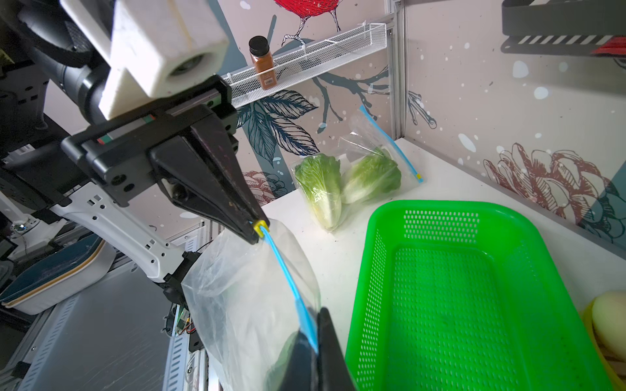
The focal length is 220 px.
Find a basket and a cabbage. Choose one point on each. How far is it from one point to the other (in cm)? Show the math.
Basket: pixel (466, 318), depth ~ 37.4 cm
Cabbage: pixel (318, 177), depth ~ 55.9 cm
Gap across the image ~ 34.4 cm
Depth gap = 55.9 - 37.4 = 18.5 cm
Straight-line distance = sqrt(gap across the image**2 + depth gap**2) = sqrt(34.4**2 + 18.5**2) = 39.1 cm
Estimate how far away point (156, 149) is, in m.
0.130
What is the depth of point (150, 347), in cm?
49.4
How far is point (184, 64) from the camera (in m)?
0.089
